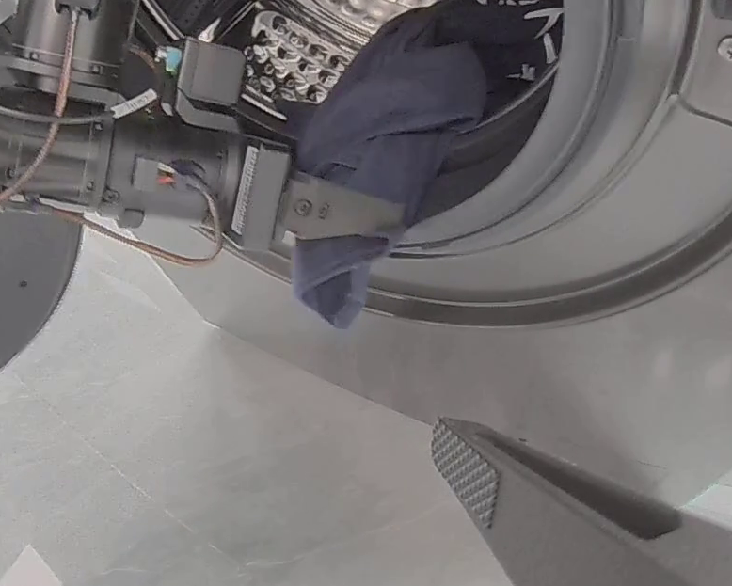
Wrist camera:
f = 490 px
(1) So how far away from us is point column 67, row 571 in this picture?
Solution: Its depth is about 503 mm.
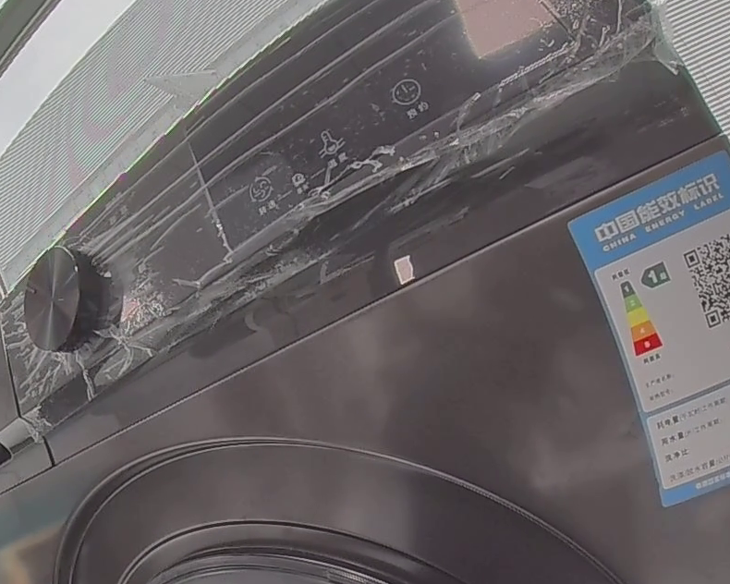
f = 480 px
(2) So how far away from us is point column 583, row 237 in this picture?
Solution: Its depth is about 173 mm.
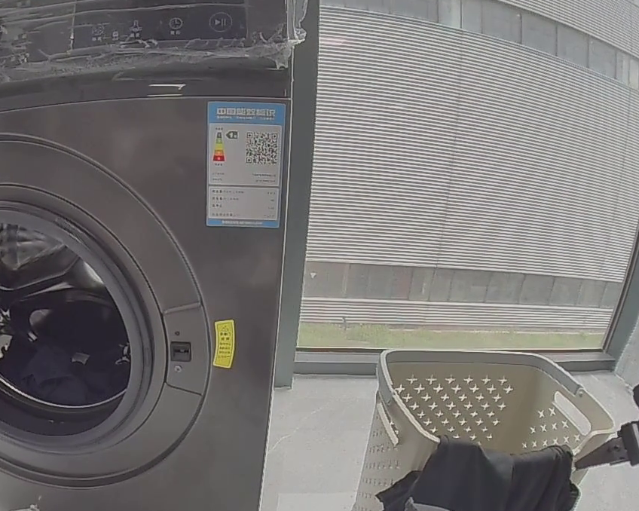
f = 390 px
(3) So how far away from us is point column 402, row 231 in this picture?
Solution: Its depth is about 1234 mm.
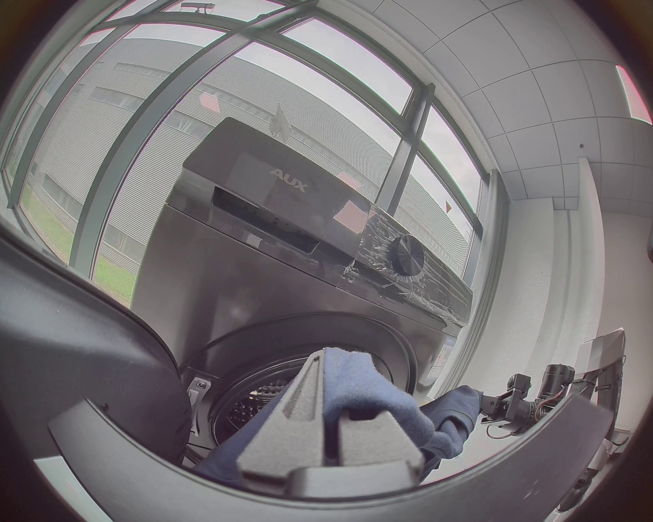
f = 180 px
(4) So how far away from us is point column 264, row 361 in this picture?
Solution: Its depth is about 194 mm.
